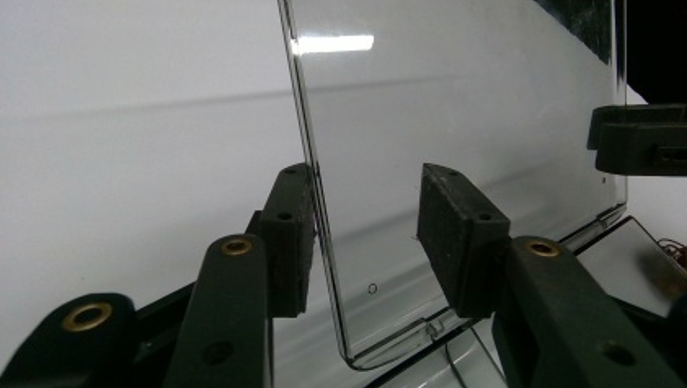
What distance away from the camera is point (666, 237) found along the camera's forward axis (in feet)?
0.88

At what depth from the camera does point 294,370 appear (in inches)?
5.23

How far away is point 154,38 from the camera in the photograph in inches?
8.13

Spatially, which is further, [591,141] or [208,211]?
[591,141]

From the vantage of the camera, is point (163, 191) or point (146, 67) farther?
point (146, 67)

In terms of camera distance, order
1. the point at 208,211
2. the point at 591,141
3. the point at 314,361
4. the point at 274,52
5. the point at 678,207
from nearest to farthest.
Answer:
the point at 314,361
the point at 208,211
the point at 591,141
the point at 274,52
the point at 678,207

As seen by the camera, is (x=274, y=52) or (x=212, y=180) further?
(x=274, y=52)

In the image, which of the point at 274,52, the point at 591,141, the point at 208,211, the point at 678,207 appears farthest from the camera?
the point at 678,207

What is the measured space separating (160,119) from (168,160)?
0.03 m

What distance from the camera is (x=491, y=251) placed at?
2.76 inches

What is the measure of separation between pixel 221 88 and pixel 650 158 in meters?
0.22

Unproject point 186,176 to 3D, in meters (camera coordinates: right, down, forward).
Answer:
(-0.072, -0.008, 0.164)

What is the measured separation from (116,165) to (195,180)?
0.03 meters

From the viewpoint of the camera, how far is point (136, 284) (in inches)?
5.19

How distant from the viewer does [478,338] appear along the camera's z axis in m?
0.16

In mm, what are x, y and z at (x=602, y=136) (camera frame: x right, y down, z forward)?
(124, -28, 167)

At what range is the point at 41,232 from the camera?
0.13 meters

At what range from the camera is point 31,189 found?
13.8 centimetres

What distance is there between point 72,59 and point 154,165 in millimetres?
78

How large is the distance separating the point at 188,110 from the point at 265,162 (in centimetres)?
5.0

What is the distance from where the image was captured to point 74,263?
0.13 m

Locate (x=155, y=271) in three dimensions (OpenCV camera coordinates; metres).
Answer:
(-0.073, 0.030, 0.137)

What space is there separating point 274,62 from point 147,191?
12.1 cm
